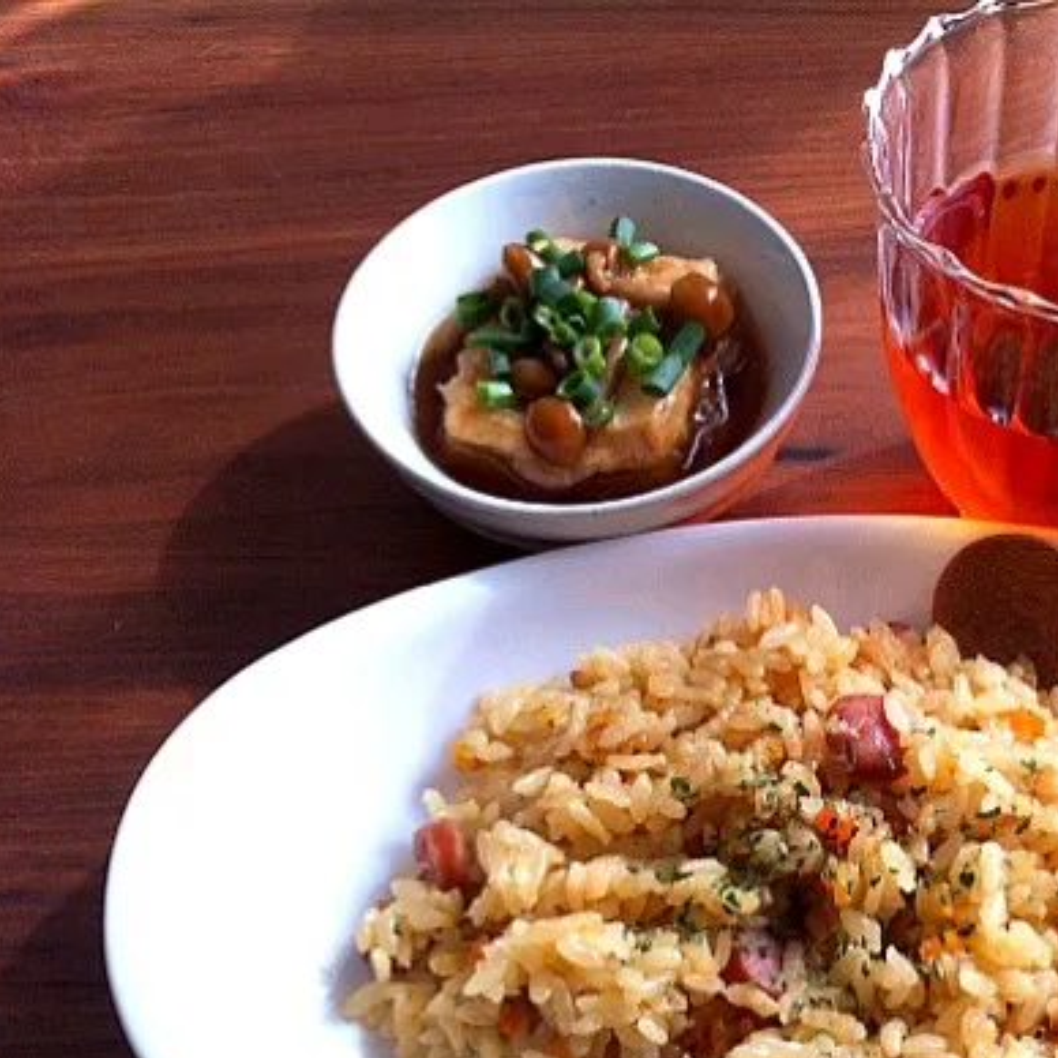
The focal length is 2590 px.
distance from camera to point column 249, row 527?
A. 4.6 inches
B. 47.2 inches
C. 9.9 inches
D. 21.7 inches
D
Guess how far the white ceramic bowl at column 470, row 263 is from the lens.
A. 13.5 inches
B. 8.3 inches
C. 5.1 inches
D. 22.1 inches
D
Tell me the distance from the viewpoint to the white bowl rim at column 636, row 500.
A. 158.3 inches
B. 40.1 inches
C. 79.6 inches
D. 20.2 inches
D
please estimate depth for the tofu piece at column 603, row 451
A. 10.2 inches
B. 5.0 inches
C. 20.7 inches
D. 2.4 inches
C
what's the real distance the white ceramic bowl at column 470, row 263 to point column 633, row 235
A. 2.6 inches
B. 1.4 inches
B
does point column 287, row 598 exceed 9 inches in distance from the camera
A. No
B. Yes
B
